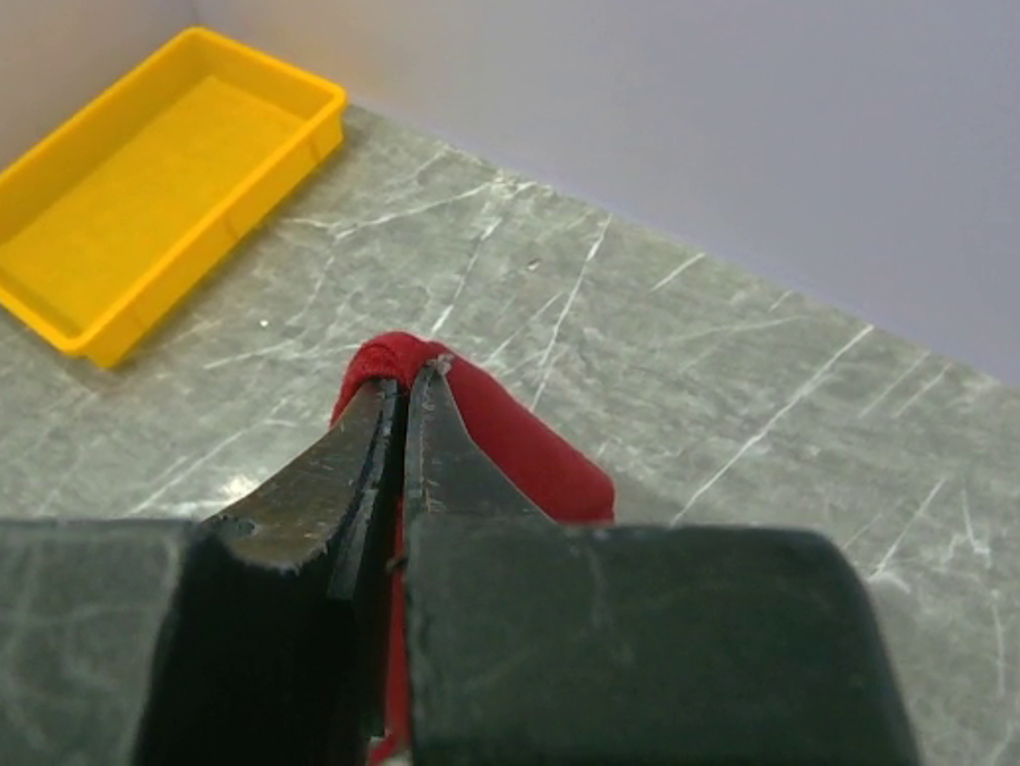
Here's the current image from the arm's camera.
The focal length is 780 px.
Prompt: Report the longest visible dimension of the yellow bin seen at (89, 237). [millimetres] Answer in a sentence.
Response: Judging from the image, the yellow bin seen at (89, 237) is about 368 millimetres long.

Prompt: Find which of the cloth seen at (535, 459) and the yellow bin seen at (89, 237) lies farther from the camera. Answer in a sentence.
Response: Of the pair the cloth seen at (535, 459) and the yellow bin seen at (89, 237), the one farther out is the yellow bin.

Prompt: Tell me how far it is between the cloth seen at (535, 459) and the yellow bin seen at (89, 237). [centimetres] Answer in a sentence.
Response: The cloth seen at (535, 459) and the yellow bin seen at (89, 237) are 74.9 centimetres apart.

